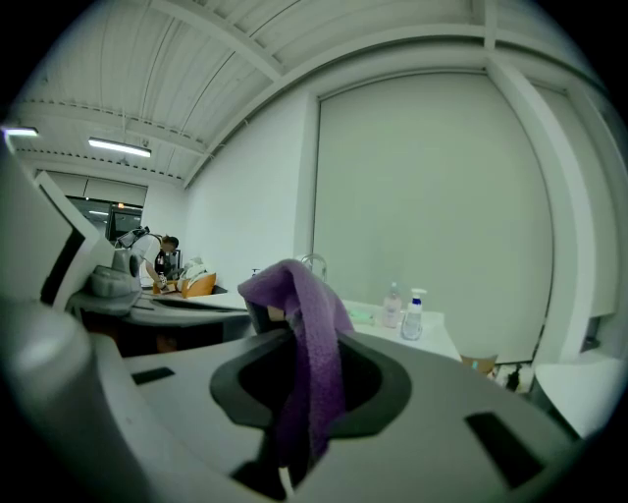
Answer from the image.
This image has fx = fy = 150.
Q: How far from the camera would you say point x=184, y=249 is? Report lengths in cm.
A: That's 245.1 centimetres.
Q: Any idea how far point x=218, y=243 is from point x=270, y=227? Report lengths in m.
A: Best guess: 0.890 metres.
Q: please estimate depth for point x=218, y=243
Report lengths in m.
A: Approximately 1.459 metres.
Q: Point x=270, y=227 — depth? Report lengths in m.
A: Depth: 0.993 metres.
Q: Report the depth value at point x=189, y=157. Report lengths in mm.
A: About 2100 millimetres from the camera.
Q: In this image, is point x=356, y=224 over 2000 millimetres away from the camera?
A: No.
